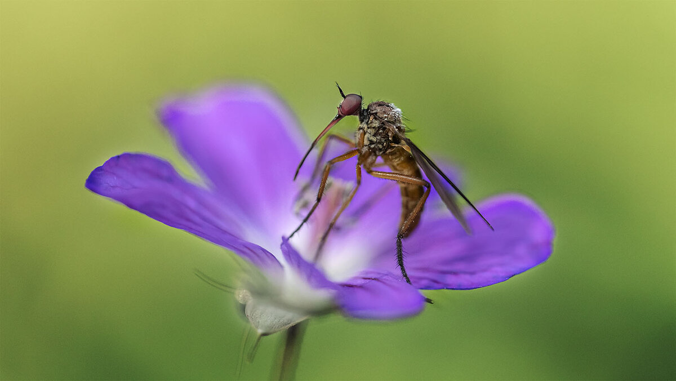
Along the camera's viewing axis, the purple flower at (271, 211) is 7 cm out.
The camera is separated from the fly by 6 cm.
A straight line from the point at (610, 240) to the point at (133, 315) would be 4 cm long.
